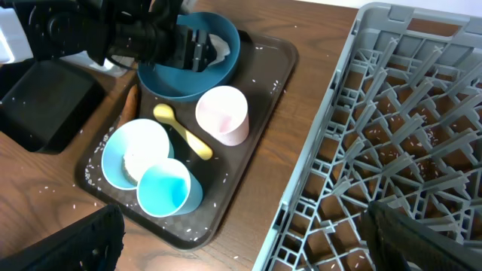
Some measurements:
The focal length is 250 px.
how far r the fingers from the large dark blue bowl at <179, 85>
Round it. 17 inches.
hmm, the black tray at <186, 230>... left of my hand or right? Left.
Tell me the along-axis distance from the gripper's tips to the black tray at <186, 230>. Round it. 8 inches.
